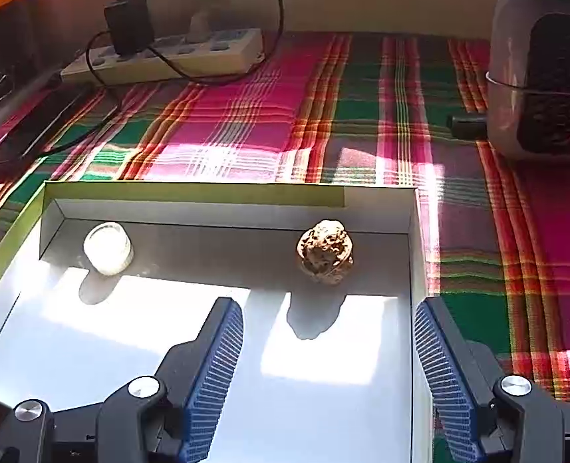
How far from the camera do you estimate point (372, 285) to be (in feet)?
0.67

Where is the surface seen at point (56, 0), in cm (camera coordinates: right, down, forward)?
(-36.5, -34.4, 48.5)

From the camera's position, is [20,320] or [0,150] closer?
[20,320]

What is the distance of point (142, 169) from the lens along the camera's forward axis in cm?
30.0

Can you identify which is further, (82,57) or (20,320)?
(82,57)

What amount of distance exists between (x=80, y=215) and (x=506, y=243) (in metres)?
0.28

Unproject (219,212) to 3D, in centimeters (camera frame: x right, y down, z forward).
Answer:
(-3.8, -1.1, 23.7)

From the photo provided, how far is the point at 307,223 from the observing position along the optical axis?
22.9 cm

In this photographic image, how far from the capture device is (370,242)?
0.22 metres

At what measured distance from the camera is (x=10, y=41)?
18.38 inches

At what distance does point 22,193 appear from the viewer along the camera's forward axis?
0.31 meters

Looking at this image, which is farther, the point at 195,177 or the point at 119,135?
the point at 119,135

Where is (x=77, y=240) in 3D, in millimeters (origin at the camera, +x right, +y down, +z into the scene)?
(-142, 8, 254)

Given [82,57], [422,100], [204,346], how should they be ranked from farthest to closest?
[82,57] → [422,100] → [204,346]

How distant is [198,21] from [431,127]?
290mm

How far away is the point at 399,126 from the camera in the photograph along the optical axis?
0.30 metres

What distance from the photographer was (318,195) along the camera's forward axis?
0.21m

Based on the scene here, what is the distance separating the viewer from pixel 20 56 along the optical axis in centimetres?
49.7

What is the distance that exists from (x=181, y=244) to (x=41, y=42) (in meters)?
0.54

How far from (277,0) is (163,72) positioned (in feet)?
0.55

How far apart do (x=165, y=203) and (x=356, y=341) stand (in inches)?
5.39

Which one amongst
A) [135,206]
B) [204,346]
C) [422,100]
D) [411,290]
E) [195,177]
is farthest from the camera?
[422,100]

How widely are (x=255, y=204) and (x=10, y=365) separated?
0.581ft
